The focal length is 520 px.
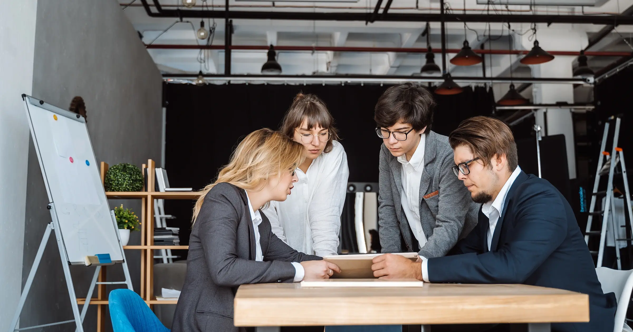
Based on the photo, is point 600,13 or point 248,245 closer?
point 248,245

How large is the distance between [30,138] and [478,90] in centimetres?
696

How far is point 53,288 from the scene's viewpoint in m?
3.44

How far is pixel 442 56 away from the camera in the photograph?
6.87 metres

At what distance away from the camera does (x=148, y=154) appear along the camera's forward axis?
6.58 meters

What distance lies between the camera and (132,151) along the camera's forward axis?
18.8 ft

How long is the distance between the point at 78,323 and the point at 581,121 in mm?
9095

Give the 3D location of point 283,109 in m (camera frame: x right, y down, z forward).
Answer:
(-0.51, -0.89, 8.12)

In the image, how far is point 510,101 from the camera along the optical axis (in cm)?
737

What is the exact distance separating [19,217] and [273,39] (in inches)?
225

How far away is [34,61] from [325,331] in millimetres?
2755

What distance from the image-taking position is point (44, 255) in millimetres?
3303

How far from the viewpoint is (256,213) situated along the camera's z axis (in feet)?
5.88

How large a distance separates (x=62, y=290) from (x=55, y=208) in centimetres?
111

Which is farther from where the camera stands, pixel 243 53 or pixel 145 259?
pixel 243 53

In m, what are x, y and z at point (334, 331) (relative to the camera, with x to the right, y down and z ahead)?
(0.05, 0.47, 1.46)

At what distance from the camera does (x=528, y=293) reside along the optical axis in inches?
43.3

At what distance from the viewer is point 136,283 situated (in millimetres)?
5828

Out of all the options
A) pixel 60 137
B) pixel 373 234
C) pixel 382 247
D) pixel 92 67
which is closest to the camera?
pixel 382 247

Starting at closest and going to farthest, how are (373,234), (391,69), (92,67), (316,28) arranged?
(92,67), (373,234), (316,28), (391,69)

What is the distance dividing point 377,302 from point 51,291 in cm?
310

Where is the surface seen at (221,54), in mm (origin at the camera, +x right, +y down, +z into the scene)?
(-1616, -1909, 8828)

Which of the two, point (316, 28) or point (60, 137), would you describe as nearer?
point (60, 137)
